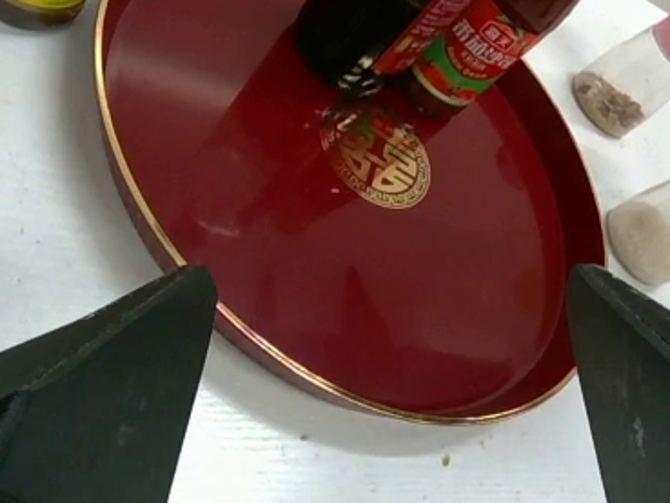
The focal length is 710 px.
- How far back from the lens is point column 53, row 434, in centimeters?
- approx. 9.0cm
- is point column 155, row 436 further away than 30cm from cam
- no
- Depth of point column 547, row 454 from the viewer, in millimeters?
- approx. 350mm
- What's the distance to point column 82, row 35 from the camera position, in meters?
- approx. 0.311m
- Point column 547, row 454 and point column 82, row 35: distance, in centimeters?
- approx. 29.2cm
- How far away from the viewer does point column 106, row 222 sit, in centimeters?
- approx. 27.9cm
